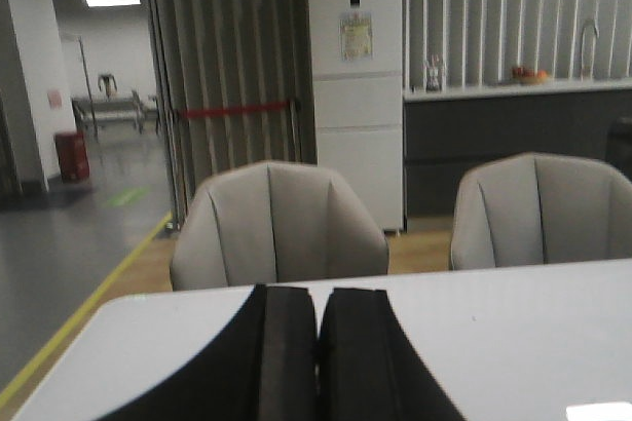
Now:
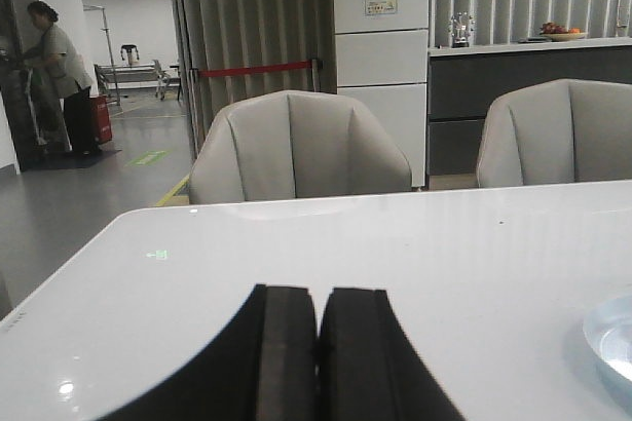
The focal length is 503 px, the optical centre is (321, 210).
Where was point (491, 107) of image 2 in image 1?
[462, 182]
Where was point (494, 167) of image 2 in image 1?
[467, 244]
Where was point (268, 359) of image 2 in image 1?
on the gripper
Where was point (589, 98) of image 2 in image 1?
[553, 173]
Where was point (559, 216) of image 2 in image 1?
[528, 309]
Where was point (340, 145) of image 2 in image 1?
[319, 218]
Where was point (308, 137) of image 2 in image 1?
[288, 209]
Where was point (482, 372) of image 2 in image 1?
out of view
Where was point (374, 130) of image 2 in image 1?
[352, 204]
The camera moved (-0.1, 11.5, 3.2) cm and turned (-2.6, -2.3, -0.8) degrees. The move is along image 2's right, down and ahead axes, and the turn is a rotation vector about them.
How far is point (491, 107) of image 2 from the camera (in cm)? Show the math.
Same point in image 1: (462, 182)
Lens distortion: small
Corrected for the turn = (462, 182) rotated by (2.6, 2.3, 0.8) degrees = (485, 161)
Parallax in y = 161 − 107 = 54 px
Pixels from centre = 161 − 210 = -49 px
Depth = (focal length × move down − pixels from centre × move ahead) ÷ parallax = (503 × 11.5 − (-49) × 3.2) ÷ 54 = (5784.5 − (-156.8)) ÷ 54 = 5941.3 ÷ 54 = 110.0 cm
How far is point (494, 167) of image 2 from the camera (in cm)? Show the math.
Same point in image 1: (467, 244)
Lens distortion: small
Corrected for the turn = (467, 244) rotated by (2.6, 2.3, 0.8) degrees = (488, 224)
Parallax in y = 224 − 167 = 57 px
Pixels from centre = 224 − 210 = 14 px
Depth = (focal length × move down − pixels from centre × move ahead) ÷ parallax = (503 × 11.5 − 14 × 3.2) ÷ 57 = (5784.5 − 44.8) ÷ 57 = 5739.7 ÷ 57 = 100.7 cm
